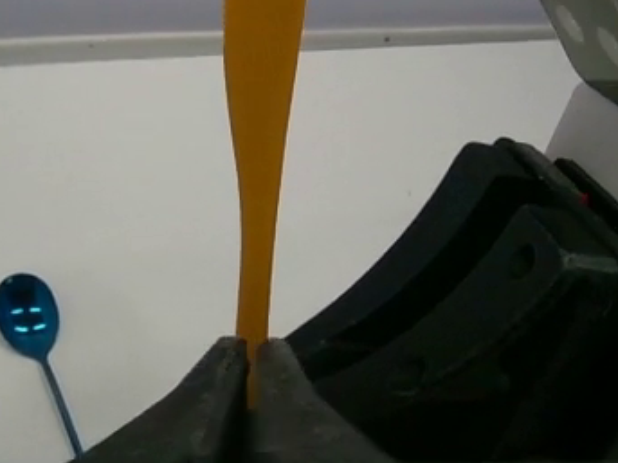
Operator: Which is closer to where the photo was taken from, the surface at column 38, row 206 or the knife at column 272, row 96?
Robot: knife at column 272, row 96
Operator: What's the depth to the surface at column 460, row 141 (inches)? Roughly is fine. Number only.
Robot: 28
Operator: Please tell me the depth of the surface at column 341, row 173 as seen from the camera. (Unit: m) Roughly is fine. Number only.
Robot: 0.63
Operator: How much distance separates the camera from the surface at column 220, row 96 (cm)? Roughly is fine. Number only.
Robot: 64
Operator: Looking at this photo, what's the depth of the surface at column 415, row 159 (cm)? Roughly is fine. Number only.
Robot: 67
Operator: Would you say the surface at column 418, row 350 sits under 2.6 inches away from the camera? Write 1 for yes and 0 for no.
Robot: 0
